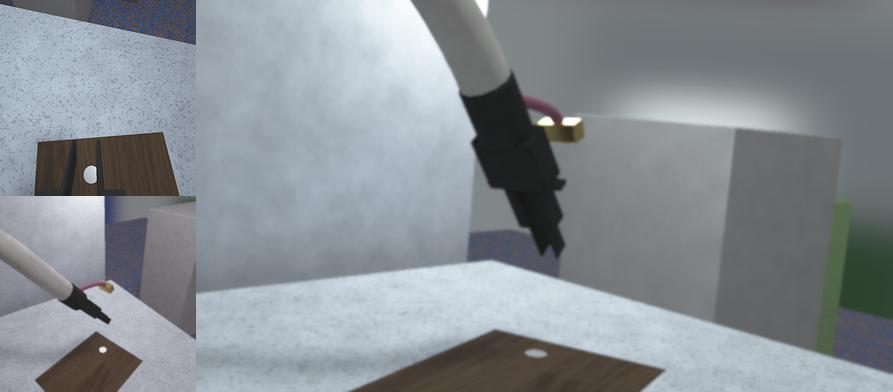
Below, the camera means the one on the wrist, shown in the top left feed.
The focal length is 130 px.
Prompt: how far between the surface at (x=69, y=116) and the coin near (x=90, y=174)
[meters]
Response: 0.103 m.

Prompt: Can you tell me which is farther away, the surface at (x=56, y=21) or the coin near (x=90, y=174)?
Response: The surface at (x=56, y=21).

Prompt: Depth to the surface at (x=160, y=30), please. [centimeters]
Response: 155.7 cm.

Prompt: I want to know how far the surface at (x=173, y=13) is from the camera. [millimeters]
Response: 1687 mm.

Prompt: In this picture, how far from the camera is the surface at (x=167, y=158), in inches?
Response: 9.3 in.

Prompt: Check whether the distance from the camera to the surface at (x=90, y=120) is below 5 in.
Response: No.

